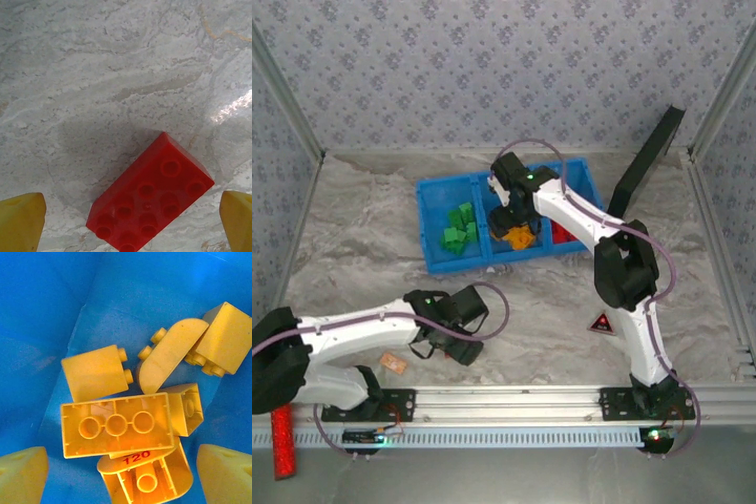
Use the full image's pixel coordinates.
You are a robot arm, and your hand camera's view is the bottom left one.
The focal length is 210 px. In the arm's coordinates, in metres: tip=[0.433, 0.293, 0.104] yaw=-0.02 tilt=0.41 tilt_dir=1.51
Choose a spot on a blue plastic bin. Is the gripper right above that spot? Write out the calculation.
Blue plastic bin: at (15, 315)
Spot straight below the gripper: (122, 440)
Offset right in the image ≈ -0.042 m
Offset up in the image ≈ 0.062 m
Image right, in the arm's axes = (cos(yaw), sin(yaw)) = (cos(-0.02), sin(-0.02)) = (1.000, -0.020)
Image up, in the arm's axes = (-sin(yaw), cos(yaw)) = (0.020, 1.000)
Move = offset right × image right + offset up × image up = -0.042 × (1.000, -0.020) + 0.062 × (0.020, 1.000) = (-0.041, 0.063) m
Target = tip + move = (0.433, 0.293) + (-0.041, 0.063) = (0.392, 0.356) m
Length of the move = √((-0.041)² + 0.063²) = 0.075 m
Lined up (within 0.02 m)? 0.075 ≥ 0.02, so no
